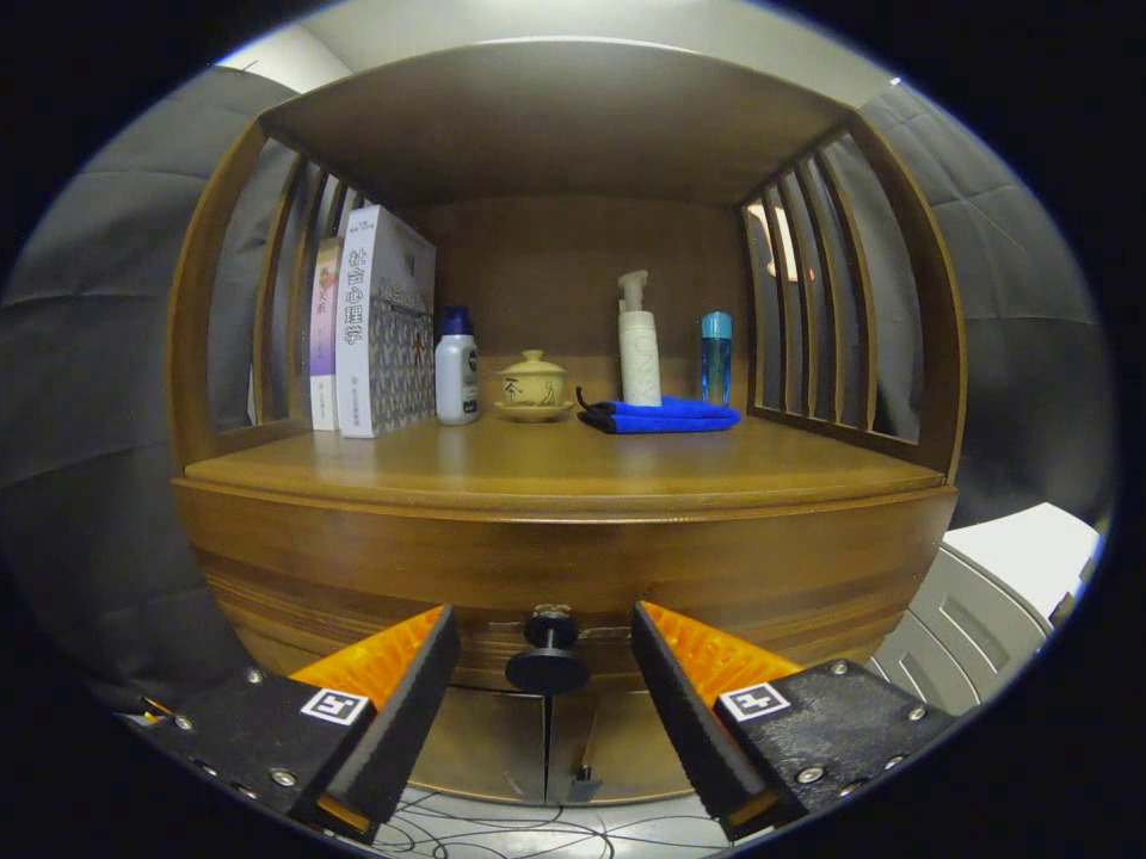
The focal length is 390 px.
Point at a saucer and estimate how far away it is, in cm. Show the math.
Pixel: (522, 413)
Edges: (499, 411), (567, 410)
Span in the image = √((567 − 499)² + (411 − 410)²) = 68 px
Actual span ≈ 6.9 cm
Depth = focal length × actual span ÷ span in the image = 390 × 6.9 ÷ 68 = 39.6 cm
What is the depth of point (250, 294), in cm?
24.8
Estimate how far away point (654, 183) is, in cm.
39.6
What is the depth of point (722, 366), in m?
0.402
